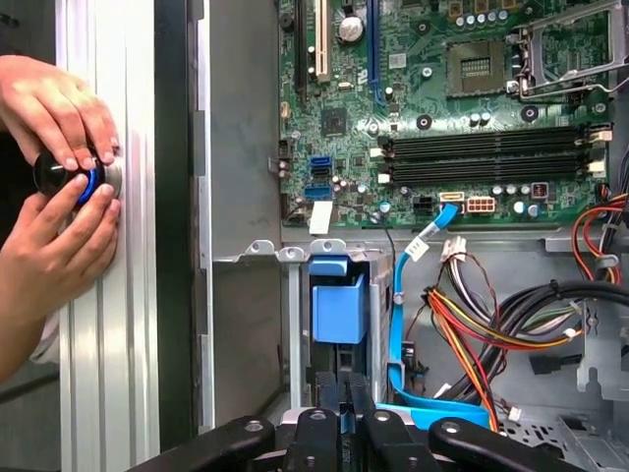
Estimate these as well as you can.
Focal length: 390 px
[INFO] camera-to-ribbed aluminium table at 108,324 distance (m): 0.407
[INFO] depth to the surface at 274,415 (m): 0.279
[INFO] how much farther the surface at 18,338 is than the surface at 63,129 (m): 0.059
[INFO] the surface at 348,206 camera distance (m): 0.319
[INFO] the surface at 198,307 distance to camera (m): 0.187
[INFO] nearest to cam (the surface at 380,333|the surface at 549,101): surface at 380,333
